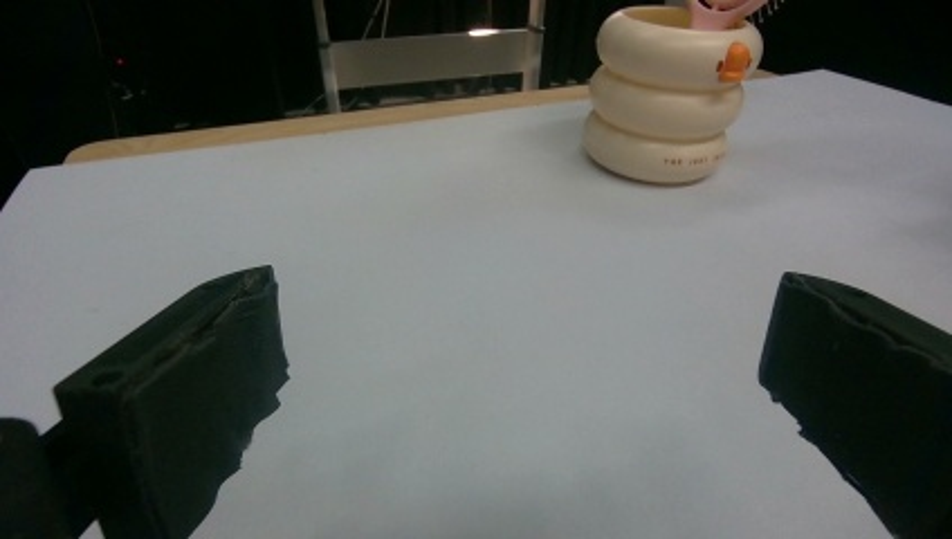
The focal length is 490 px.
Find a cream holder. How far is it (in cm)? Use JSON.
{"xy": [665, 90], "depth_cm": 30.2}
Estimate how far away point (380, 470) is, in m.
0.167
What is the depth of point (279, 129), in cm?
45.3
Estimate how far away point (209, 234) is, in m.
0.278
